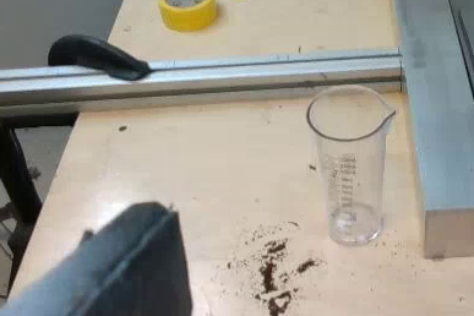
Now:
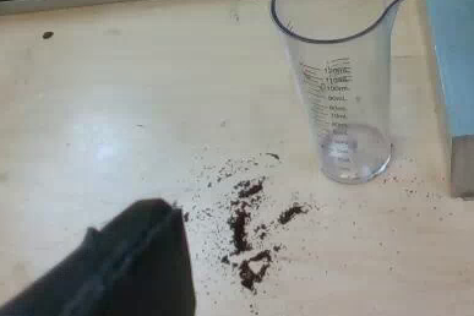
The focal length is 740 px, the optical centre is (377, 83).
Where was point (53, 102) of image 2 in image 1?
[127, 178]
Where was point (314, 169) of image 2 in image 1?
[323, 235]
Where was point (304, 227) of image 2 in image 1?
[316, 275]
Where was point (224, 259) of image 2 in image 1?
[257, 296]
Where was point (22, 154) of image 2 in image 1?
[104, 216]
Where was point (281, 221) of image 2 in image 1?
[299, 270]
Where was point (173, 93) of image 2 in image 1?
[218, 176]
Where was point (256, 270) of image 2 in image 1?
[280, 304]
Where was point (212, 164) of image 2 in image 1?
[248, 228]
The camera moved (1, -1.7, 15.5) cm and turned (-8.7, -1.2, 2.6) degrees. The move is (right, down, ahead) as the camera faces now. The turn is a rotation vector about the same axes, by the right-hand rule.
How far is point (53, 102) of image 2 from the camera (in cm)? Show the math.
Match in image 1: (127, 178)
Lens distortion: small
With the camera's turn undone = (127, 178) rotated by (8.7, 1.2, -2.6) degrees = (148, 76)
Shift in x = 148 - 53 = 95 px
Pixels from centre = 148 - 377 = -229 px
Depth = (focal length * move right - pixels from centre * move ahead) / shift = (740 * 1 - (-229) * 15.5) / 95 = (740 - (-3549.5)) / 95 = 4289.5 / 95 = 45.2 cm
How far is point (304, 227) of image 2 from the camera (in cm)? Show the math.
Match in image 1: (316, 275)
Lens distortion: small
With the camera's turn undone = (316, 275) rotated by (8.7, 1.2, -2.6) degrees = (339, 161)
Shift in y = 161 - 227 = -66 px
Pixels from centre = 161 - 83 = 78 px
Depth = (focal length * move down - pixels from centre * move ahead) / shift = (740 * (-1.7) - 78 * 15.5) / (-66) = (-1258 - 1209) / (-66) = -2467 / (-66) = 37.4 cm
